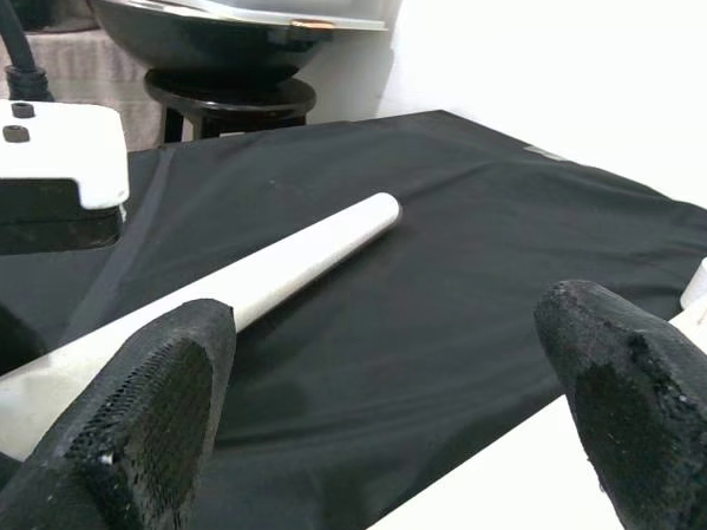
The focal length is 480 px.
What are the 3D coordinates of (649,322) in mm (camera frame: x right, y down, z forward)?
(46, 9, 75)

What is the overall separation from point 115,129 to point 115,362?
0.241ft

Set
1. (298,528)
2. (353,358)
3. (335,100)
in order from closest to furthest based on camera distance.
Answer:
(298,528) < (353,358) < (335,100)

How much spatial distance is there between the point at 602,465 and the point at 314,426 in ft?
0.466

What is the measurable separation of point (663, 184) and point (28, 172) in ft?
2.003

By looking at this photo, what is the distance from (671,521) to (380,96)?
815 mm

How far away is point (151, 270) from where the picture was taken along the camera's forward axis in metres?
0.273

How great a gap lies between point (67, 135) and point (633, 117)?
0.601 meters

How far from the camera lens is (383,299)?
290 millimetres

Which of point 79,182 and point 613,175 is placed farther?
point 613,175

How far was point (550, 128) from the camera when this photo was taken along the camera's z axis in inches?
24.56

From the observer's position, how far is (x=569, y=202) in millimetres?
465

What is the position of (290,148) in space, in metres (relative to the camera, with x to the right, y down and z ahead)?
(-0.062, -0.115, 0.470)

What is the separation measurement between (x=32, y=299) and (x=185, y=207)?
0.125 m

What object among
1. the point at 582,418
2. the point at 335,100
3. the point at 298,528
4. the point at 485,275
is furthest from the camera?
the point at 335,100

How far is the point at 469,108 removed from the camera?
71.0cm

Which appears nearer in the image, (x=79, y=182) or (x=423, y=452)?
(x=79, y=182)

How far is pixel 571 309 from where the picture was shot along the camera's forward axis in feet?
0.289

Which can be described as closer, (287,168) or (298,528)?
(298,528)

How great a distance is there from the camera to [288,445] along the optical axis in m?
0.195

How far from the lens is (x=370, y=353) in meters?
0.249

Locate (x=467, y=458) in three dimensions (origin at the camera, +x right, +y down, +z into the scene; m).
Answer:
(0.048, 0.081, 0.203)

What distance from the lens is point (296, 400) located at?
0.215 metres
